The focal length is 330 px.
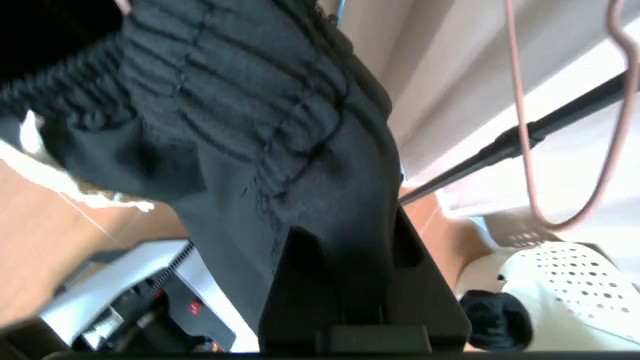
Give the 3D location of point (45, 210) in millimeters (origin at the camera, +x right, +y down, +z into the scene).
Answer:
(-899, 97, 1047)

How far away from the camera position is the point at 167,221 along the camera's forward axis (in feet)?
3.551

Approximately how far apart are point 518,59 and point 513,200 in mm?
445

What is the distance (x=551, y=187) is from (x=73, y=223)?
1.380 meters

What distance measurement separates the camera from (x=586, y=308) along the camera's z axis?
37.55 inches

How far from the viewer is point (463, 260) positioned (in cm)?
116.0

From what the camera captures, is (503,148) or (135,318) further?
(135,318)

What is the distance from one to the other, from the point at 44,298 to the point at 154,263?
1.558 ft

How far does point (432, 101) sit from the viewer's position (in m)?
0.788

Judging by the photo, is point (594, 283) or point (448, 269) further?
point (448, 269)

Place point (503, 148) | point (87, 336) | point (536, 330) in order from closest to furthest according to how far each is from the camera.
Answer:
point (503, 148) → point (87, 336) → point (536, 330)

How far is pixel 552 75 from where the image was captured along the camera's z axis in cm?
49.7

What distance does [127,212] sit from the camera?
107.5cm

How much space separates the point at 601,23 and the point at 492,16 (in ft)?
0.469

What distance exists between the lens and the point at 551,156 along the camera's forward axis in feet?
2.199

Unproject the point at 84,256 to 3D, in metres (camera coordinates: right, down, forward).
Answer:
(-0.754, 0.243, 1.027)

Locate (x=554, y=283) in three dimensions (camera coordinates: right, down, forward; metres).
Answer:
(0.767, 0.333, 1.037)

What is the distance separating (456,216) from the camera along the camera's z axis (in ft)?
3.732

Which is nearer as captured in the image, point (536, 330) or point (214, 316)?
point (214, 316)

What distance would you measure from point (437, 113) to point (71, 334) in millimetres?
1059

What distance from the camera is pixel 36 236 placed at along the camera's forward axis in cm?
102.7

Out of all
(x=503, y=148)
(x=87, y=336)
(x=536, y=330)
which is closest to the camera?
(x=503, y=148)

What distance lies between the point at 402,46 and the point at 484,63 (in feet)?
0.587
